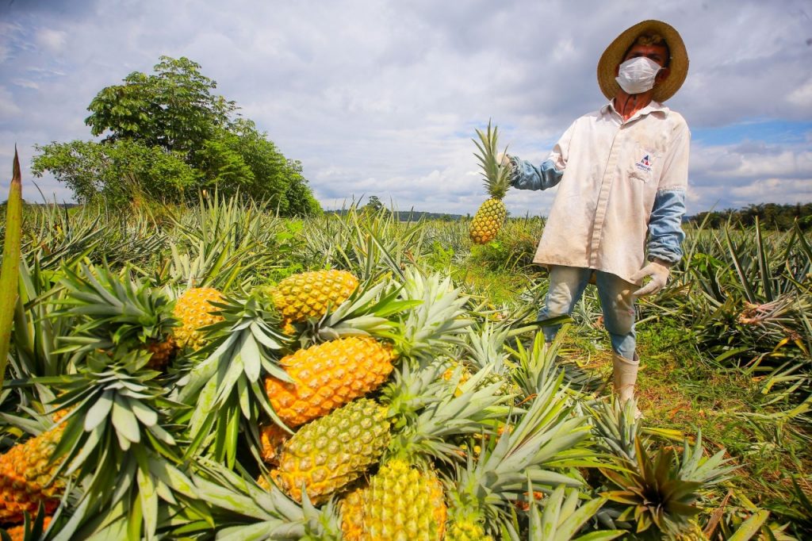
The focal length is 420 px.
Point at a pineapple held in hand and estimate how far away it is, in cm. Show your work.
Position in the image: (493, 187)
Edges: (486, 242), (489, 124)
Size in pixels = √((489 - 486)² + (242 - 124)²) = 118 px
Physical size ≈ 47.0 cm
Distance from the camera = focal length × physical size / size in pixels = 420 × 47.0 / 118 = 167.3 cm
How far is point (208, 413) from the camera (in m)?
0.636
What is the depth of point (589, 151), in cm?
137.4
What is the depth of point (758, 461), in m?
1.125
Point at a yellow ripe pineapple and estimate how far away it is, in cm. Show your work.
Position in the image: (328, 377)
Edges: (271, 403), (392, 347)
Size in pixels = √((392 - 271)² + (403 - 347)²) = 133 px
Physical size ≈ 21.0 cm
Distance from the camera = focal length × physical size / size in pixels = 420 × 21.0 / 133 = 66.3 cm
